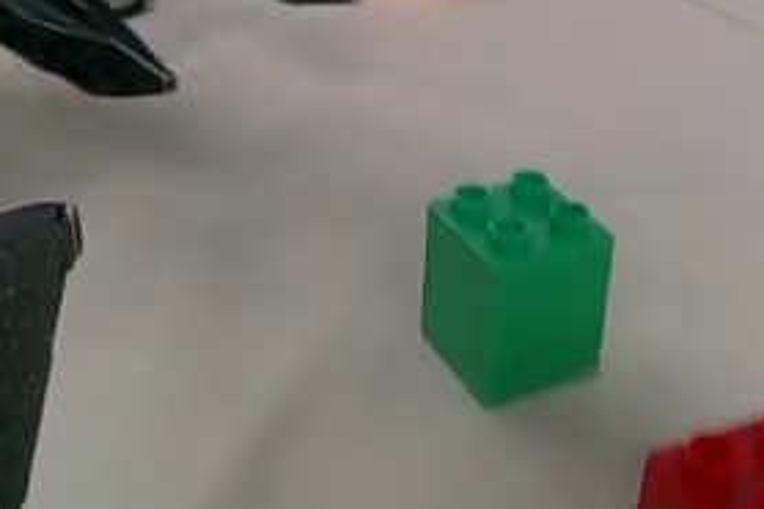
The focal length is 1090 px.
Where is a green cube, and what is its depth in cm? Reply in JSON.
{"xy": [518, 260], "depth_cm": 23.4}
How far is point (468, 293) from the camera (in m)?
0.243
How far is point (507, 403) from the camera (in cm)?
25.7
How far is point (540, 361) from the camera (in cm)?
24.9
